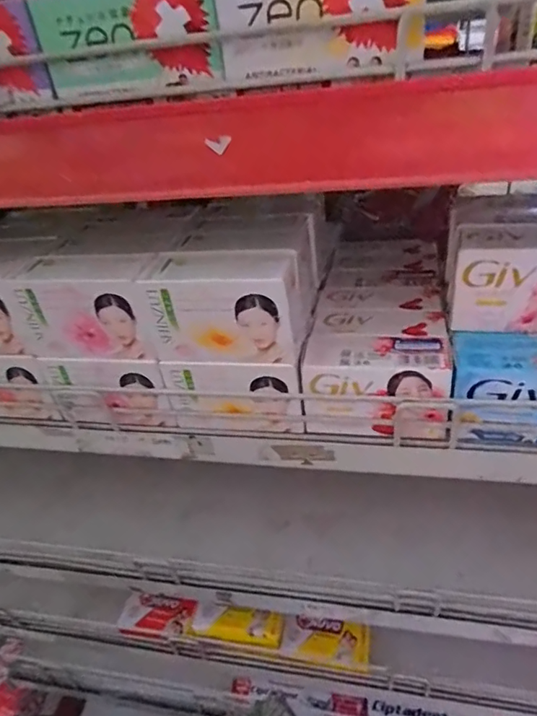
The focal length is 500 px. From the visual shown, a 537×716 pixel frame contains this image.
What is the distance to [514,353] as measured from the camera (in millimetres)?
303

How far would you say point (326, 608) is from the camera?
45.9 cm

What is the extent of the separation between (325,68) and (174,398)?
220 mm

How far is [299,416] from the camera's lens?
1.116 ft

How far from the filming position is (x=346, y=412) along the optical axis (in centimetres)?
33.1

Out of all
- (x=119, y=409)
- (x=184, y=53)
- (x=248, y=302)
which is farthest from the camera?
(x=119, y=409)

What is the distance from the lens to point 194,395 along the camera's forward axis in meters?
0.343

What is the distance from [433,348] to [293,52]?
0.185 meters

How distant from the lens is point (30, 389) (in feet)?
1.202

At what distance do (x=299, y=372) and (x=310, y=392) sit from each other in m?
0.017

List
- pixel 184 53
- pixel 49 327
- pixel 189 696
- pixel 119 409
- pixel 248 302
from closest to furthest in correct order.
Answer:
1. pixel 184 53
2. pixel 248 302
3. pixel 49 327
4. pixel 119 409
5. pixel 189 696

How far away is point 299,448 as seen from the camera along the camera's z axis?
351mm

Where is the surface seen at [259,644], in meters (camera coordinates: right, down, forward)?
(-0.009, 0.300, 0.525)

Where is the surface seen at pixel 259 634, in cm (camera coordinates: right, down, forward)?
(-1.0, 29.1, 52.8)

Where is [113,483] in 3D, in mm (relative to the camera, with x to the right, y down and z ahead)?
(-222, 180, 718)

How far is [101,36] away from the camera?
239mm

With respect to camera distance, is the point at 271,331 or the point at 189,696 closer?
the point at 271,331

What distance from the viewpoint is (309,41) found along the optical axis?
0.728 feet

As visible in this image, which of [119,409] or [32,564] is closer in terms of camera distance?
[119,409]

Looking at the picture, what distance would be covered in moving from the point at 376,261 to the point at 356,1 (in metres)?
0.242

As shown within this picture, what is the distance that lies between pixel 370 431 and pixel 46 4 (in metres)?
0.289

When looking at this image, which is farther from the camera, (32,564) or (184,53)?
(32,564)

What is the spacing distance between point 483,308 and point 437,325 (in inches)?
1.32
